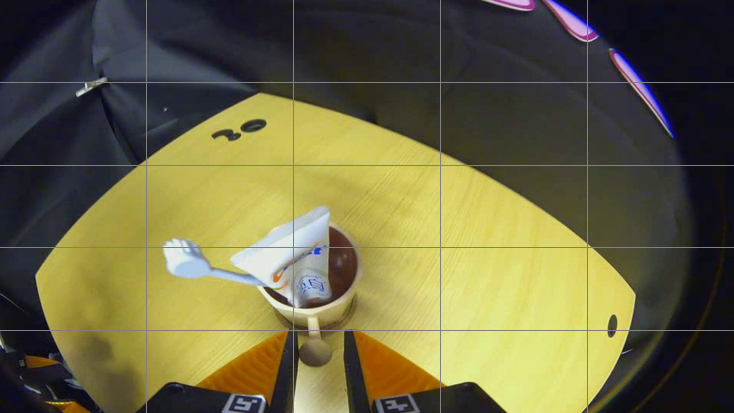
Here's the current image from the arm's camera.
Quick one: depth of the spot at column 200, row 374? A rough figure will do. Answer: 154 millimetres.
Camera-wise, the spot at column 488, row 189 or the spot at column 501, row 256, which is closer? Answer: The spot at column 501, row 256.
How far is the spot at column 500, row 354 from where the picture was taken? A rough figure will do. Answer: 204 millimetres.
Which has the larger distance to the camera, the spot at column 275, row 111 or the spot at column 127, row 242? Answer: The spot at column 275, row 111.
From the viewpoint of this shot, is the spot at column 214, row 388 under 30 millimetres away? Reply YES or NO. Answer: NO.
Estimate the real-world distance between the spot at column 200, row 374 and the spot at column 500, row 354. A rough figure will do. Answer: 332 millimetres.
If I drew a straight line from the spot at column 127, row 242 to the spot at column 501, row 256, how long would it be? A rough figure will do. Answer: 540 millimetres.
